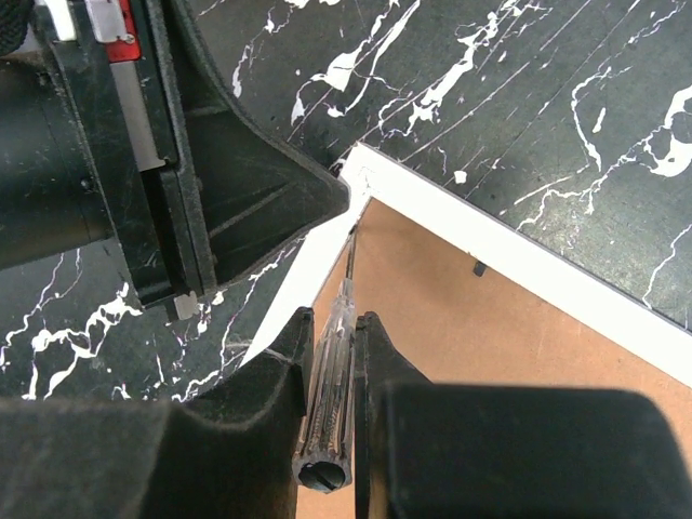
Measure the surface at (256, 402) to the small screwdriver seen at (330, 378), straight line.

45 millimetres or so.

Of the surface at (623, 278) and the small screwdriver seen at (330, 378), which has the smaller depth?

It's the small screwdriver seen at (330, 378).

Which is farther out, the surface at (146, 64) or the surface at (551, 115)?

The surface at (551, 115) is farther.

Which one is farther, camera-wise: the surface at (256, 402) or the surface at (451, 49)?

My answer is the surface at (451, 49).

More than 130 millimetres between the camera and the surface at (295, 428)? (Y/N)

N

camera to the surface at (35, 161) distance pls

About 119 millimetres.

